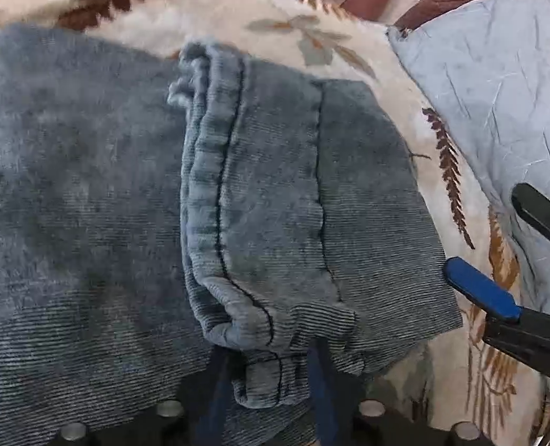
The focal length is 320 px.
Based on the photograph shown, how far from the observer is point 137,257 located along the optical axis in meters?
0.108

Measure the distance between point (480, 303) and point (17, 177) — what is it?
0.230 meters

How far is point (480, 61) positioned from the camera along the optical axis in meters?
0.361

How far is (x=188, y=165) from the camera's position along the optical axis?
12.2 cm

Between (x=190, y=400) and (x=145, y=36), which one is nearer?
(x=190, y=400)

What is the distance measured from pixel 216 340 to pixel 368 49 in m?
0.421

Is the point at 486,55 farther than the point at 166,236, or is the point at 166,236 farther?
the point at 486,55

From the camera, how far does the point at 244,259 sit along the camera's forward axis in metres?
0.116

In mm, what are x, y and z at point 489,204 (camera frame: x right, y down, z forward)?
(301, -36, 381)

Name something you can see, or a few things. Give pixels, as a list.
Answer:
- grey-blue pillow (526, 102)
- jeans (74, 228)

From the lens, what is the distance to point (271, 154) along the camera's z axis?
0.445 ft

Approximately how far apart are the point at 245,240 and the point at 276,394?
0.191 ft

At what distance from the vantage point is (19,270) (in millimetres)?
75

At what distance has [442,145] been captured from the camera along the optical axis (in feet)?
1.198

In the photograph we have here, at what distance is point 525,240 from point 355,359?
1.276ft

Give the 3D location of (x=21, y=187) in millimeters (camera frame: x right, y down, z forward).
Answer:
(-85, -15, 84)

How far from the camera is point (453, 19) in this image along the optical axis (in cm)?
38.1

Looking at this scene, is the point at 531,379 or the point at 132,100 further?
the point at 531,379
